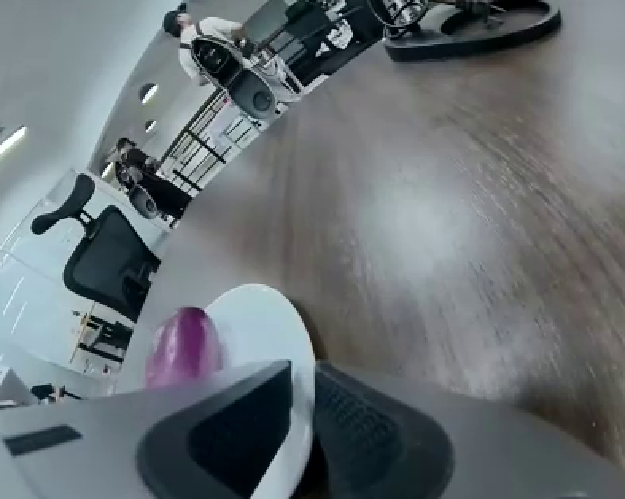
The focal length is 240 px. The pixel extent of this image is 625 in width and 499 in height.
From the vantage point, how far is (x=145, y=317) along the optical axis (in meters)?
0.358

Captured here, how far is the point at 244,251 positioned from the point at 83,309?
3873 millimetres

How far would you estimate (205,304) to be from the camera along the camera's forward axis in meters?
0.230

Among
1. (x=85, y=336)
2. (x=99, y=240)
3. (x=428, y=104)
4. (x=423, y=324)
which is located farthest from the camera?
(x=85, y=336)

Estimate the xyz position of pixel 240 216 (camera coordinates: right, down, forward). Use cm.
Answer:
(-8.8, -4.0, 28.8)

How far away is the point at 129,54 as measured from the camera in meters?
2.357

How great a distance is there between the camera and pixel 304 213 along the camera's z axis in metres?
0.198

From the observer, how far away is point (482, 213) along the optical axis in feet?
0.328

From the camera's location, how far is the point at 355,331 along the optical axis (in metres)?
0.113

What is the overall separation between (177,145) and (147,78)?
1246 millimetres

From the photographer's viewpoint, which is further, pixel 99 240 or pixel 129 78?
pixel 129 78

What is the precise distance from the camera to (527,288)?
0.241 feet

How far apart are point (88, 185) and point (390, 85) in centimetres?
122.9

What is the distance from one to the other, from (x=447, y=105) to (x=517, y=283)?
145 millimetres

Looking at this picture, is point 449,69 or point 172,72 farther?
point 172,72

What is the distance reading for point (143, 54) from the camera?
251.3 cm

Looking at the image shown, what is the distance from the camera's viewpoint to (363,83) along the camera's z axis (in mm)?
274

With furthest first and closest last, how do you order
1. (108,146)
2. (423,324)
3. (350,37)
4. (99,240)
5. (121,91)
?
(108,146), (121,91), (350,37), (99,240), (423,324)

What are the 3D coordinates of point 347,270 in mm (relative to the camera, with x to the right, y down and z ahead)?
(20, 12, 137)

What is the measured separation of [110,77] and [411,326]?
15.357ft

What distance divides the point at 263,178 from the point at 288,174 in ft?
0.204

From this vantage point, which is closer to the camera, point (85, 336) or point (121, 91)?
point (85, 336)

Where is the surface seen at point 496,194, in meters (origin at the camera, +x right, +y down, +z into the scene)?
(0.089, -0.026, 0.099)
